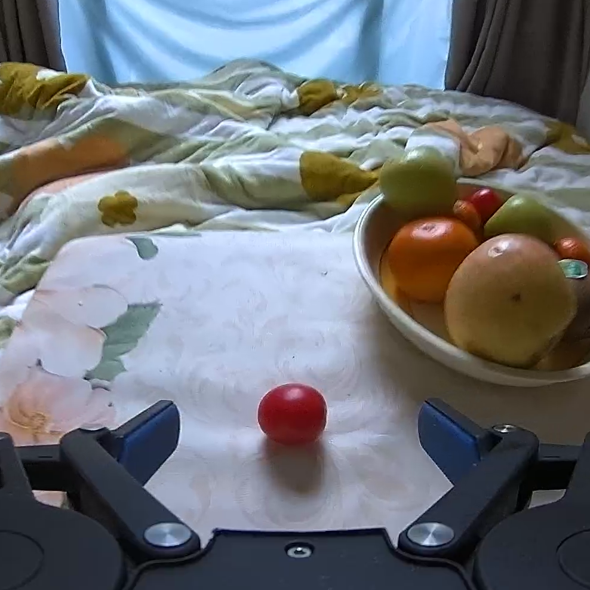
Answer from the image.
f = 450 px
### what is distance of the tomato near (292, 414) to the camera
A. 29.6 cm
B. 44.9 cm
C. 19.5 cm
C

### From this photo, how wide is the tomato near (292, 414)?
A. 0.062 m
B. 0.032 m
B

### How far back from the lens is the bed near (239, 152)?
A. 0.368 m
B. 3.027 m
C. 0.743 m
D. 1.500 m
C

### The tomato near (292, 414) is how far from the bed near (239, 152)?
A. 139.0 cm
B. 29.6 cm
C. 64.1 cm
C

